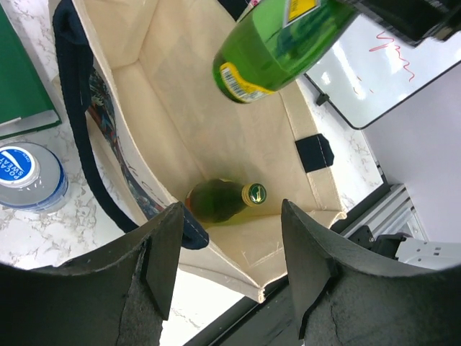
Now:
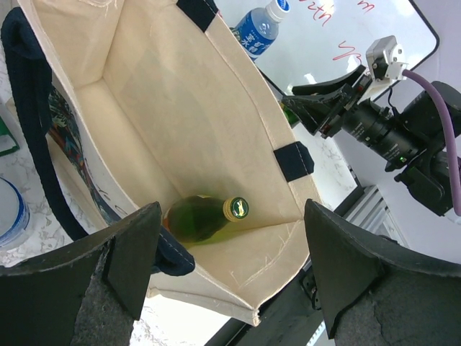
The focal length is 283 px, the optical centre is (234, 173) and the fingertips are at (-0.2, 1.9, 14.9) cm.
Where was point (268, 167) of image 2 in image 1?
[288, 157]
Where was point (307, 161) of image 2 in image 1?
[327, 153]
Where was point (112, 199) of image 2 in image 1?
[139, 175]
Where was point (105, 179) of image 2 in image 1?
[134, 157]
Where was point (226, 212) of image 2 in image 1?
[245, 197]
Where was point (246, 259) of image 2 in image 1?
[259, 243]
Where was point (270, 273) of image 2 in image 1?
[280, 257]
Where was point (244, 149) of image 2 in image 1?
[267, 138]
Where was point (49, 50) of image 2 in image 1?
[92, 36]
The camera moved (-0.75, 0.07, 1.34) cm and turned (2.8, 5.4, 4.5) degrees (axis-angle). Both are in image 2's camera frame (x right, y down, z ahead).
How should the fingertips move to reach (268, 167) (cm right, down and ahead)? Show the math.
Match in image 1: (288, 157)
Lens distortion: small
Corrected for the turn = (288, 157) rotated by (-2.8, -5.4, -4.5) degrees = (260, 168)
Parallax in x = 260 − 268 = -8 px, too small to triangulate
Depth ≈ 32.0 cm
Right of the camera = (x − centre x) × depth ÷ focal length = (268 − 234) × 32.0 ÷ 283 = 3.8 cm
Down from the camera = (y − centre y) × depth ÷ focal length = (167 − 173) × 32.0 ÷ 283 = -0.7 cm
From the fingertips = (right, down, depth) − fingertips = (3.8, -0.7, 32.0) − (-0.2, 1.9, 14.9) = (4.0, -2.6, 17.1) cm
If I closed now, would that point be between the fingertips? no
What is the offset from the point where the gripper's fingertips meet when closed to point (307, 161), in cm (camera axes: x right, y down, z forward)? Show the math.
Match in image 1: (327, 153)
Lens distortion: small
Corrected for the turn = (327, 153) rotated by (-2.8, -5.4, -4.5) degrees = (297, 161)
Parallax in x = 297 − 307 = -10 px
Pixels from centre = 297 − 234 = 63 px
Depth = (focal length × move right − pixels from centre × move ahead) ÷ parallax = (283 × (-0.75) − 63 × 1.34) ÷ (-10) = (-212.25 − 84.42) ÷ (-10) = -296.67 ÷ (-10) = 29.7 cm
Right of the camera = (x − centre x) × depth ÷ focal length = (307 − 234) × 29.7 ÷ 283 = 7.7 cm
Down from the camera = (y − centre y) × depth ÷ focal length = (161 − 173) × 29.7 ÷ 283 = -1.3 cm
From the fingertips = (right, down, depth) − fingertips = (7.7, -1.3, 29.7) − (-0.2, 1.9, 14.9) = (7.9, -3.2, 14.8) cm
If I closed now, would that point be between the fingertips? no
